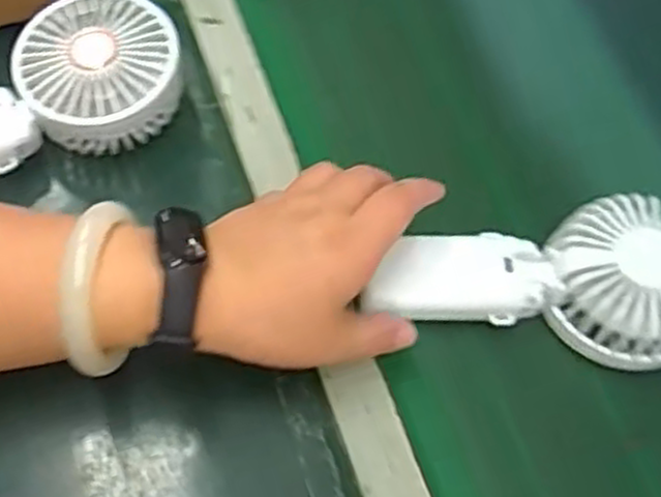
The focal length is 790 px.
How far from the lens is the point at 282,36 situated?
55.3 centimetres

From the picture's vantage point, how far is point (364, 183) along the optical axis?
391 millimetres

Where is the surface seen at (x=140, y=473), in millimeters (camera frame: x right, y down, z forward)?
(-91, 107, 359)

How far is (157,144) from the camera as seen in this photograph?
17.43 inches

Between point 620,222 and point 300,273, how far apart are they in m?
0.18

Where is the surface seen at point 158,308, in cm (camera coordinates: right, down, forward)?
(-7.1, 2.5, 31.5)

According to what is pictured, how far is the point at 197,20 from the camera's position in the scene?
50.1 centimetres

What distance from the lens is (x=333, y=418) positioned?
1.271 feet

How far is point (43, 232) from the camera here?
316mm

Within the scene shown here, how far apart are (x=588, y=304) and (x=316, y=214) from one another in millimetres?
147

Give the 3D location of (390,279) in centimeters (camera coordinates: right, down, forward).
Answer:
(2.9, 1.7, 41.6)

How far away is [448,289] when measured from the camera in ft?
1.37

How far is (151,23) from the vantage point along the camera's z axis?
430 mm

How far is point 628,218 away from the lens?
431mm
